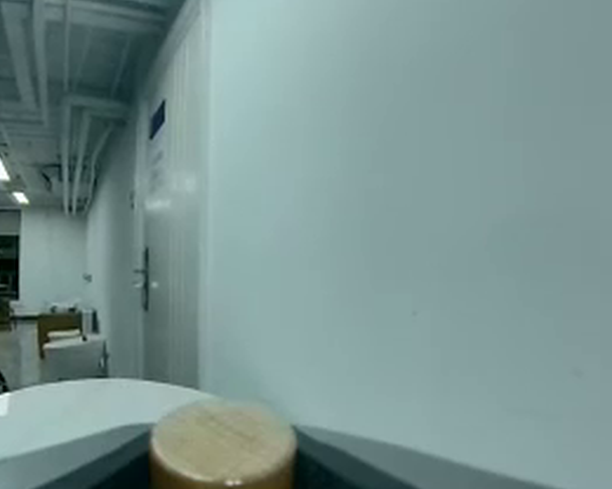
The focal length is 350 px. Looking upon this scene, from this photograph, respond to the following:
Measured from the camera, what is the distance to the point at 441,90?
356mm

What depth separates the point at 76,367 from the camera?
236.1 centimetres

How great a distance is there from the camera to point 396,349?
40.7cm

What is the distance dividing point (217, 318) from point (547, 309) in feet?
2.229

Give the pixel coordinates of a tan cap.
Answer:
[227,473]

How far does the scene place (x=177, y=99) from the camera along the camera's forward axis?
1054 millimetres

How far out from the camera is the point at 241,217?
0.707 meters

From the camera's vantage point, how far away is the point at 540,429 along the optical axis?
273mm

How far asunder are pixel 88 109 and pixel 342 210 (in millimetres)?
1863

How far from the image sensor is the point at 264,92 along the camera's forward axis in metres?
0.628

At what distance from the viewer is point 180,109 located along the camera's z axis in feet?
3.383

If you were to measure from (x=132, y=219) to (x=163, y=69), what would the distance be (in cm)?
78.9

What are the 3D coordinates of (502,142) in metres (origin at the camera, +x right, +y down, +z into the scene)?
(0.180, -0.091, 0.310)

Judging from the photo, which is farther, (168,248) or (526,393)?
(168,248)

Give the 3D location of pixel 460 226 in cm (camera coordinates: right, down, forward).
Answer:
(15.1, -1.7, 34.8)

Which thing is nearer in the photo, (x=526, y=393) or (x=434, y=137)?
(x=526, y=393)

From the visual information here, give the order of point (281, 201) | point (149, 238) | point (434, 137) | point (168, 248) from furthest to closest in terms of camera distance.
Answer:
1. point (149, 238)
2. point (168, 248)
3. point (281, 201)
4. point (434, 137)

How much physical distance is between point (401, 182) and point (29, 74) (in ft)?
6.138
